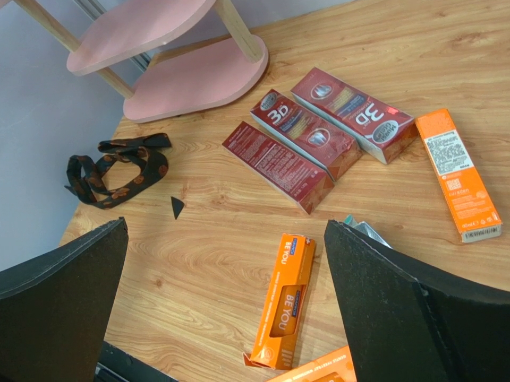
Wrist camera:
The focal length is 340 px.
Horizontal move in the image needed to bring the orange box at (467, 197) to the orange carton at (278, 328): left.
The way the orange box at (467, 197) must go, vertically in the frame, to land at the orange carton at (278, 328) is down.
